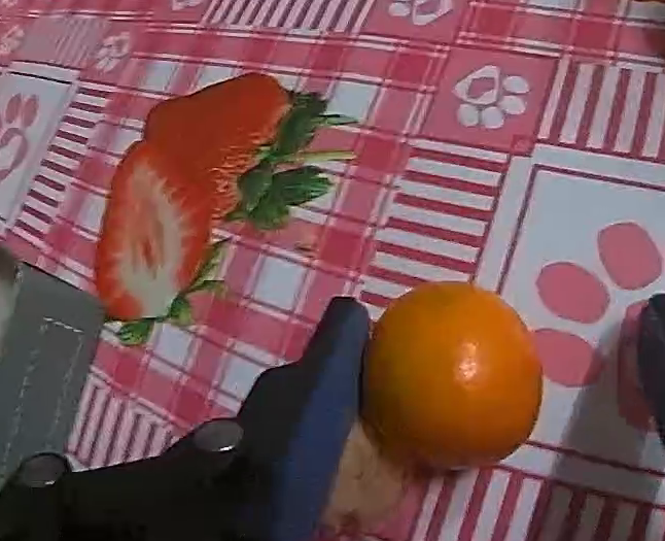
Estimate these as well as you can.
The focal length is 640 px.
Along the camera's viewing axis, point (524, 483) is 12 cm out.
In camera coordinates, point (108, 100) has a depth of 22 cm.
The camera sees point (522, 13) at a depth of 15 cm.
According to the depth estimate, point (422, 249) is 15 cm from the camera.
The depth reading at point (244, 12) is 20 cm.
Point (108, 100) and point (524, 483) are 19 cm apart.
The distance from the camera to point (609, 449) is 12 cm.
